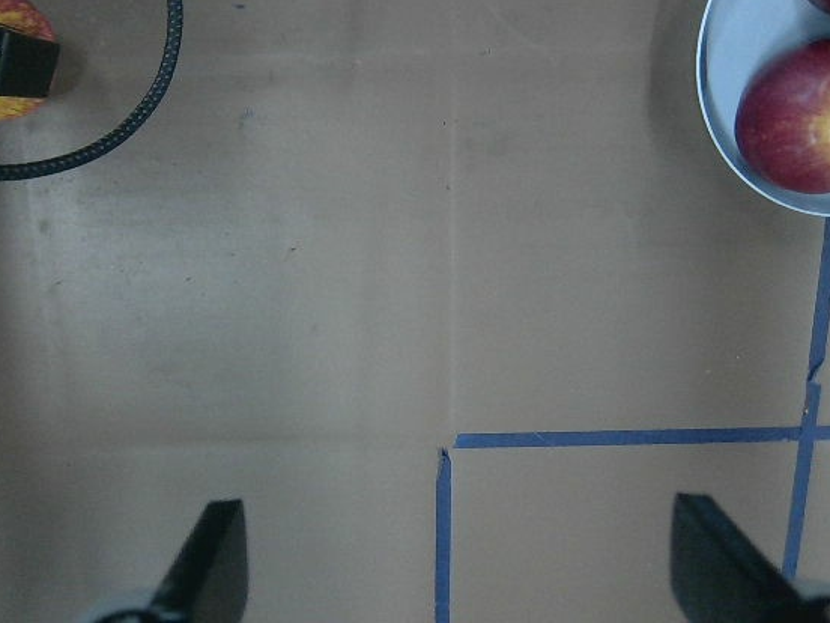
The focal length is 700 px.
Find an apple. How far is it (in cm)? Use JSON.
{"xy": [809, 110], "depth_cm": 34.2}
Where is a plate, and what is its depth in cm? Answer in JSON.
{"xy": [758, 14], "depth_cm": 38.8}
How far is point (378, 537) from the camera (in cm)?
46.2
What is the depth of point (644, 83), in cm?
40.2
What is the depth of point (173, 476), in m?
0.45
